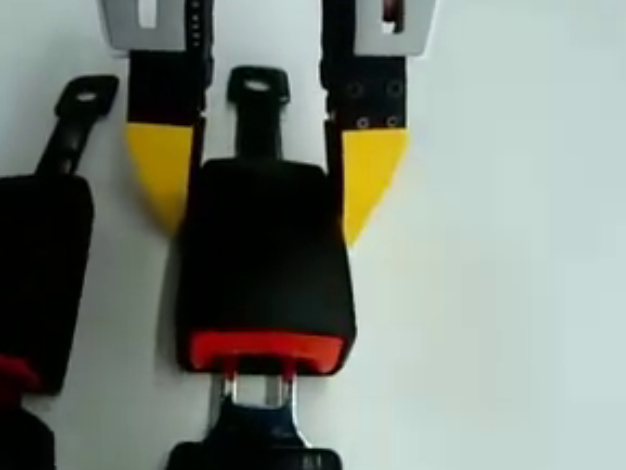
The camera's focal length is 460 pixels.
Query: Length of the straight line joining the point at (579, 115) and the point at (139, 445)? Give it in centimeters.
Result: 34.3 cm
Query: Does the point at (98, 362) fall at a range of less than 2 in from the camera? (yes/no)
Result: No.
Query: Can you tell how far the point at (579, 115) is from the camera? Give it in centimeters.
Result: It's roughly 29.4 cm from the lens.
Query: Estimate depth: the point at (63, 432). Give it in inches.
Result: Close to 4.7 in.
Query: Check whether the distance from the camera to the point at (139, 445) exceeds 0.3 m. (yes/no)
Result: No.
